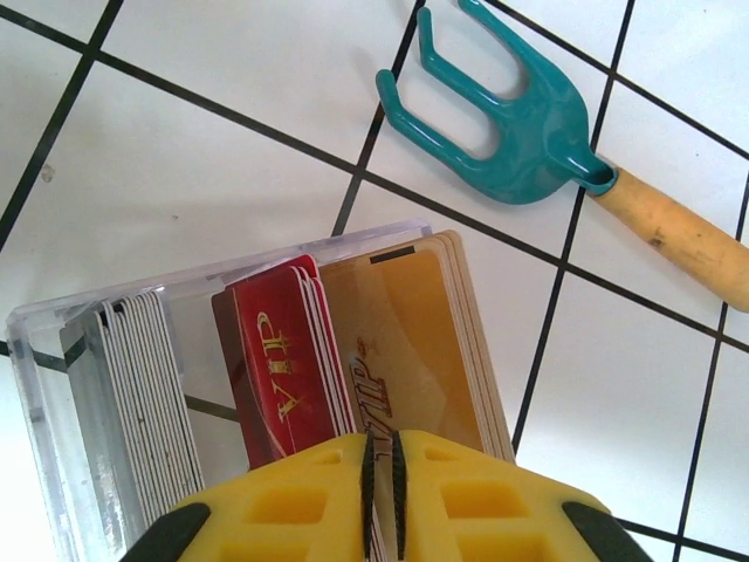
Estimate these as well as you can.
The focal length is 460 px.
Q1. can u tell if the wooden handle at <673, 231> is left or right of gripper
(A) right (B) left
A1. A

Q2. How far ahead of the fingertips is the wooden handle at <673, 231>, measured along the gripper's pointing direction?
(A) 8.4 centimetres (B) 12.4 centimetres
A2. B

